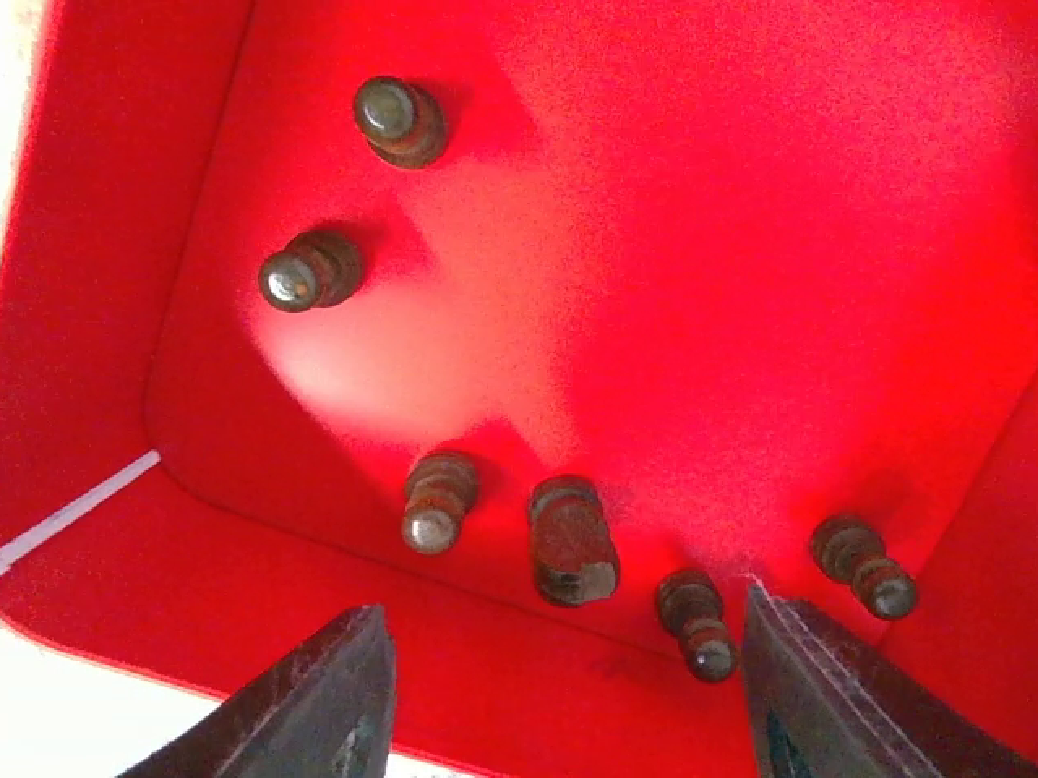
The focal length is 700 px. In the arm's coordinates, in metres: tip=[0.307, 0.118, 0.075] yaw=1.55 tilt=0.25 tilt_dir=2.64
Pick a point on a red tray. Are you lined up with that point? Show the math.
Red tray: pixel (811, 258)
Going straight down, the gripper lands at: (561, 526)
Error right in the image ≈ 0.056 m
Error up in the image ≈ 0.048 m
Image right, in the arm's axes = (cos(yaw), sin(yaw)) = (cos(1.55), sin(1.55)) = (0.021, 1.000)
Image up, in the arm's axes = (-sin(yaw), cos(yaw)) = (-1.000, 0.021)
Move = error right × image right + error up × image up = 0.056 × (0.021, 1.000) + 0.048 × (-1.000, 0.021) = (-0.047, 0.057) m
New position = tip + move = (0.307, 0.118) + (-0.047, 0.057) = (0.260, 0.175) m
Distance to move = √((-0.047)² + 0.057²) = 0.074 m
Lined up (within 0.02 m)? 0.074 ≥ 0.02, so no
